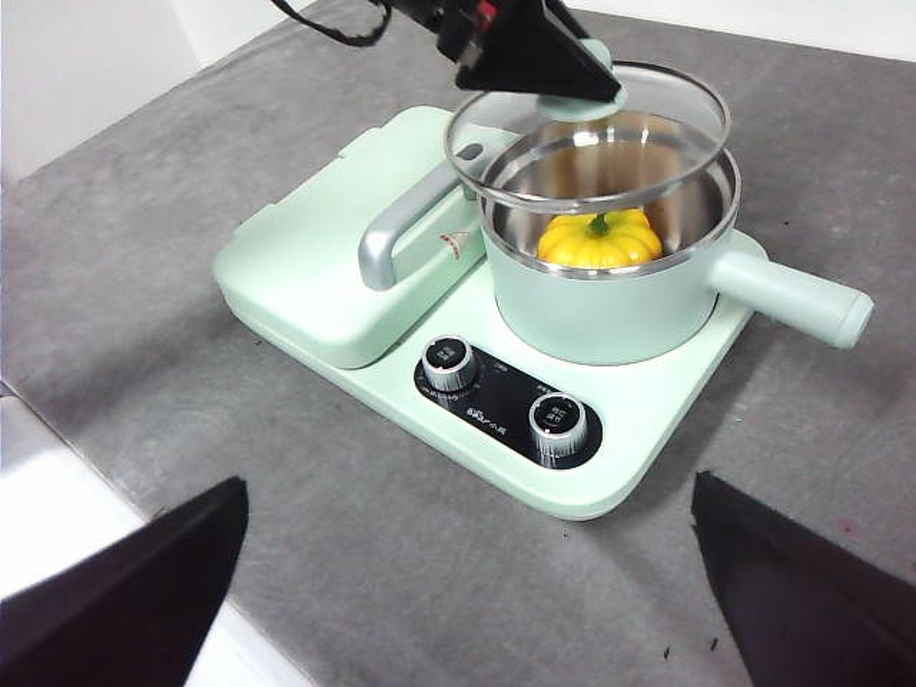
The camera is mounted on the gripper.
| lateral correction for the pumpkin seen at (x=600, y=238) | right |
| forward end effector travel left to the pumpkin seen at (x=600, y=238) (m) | 0.31 |
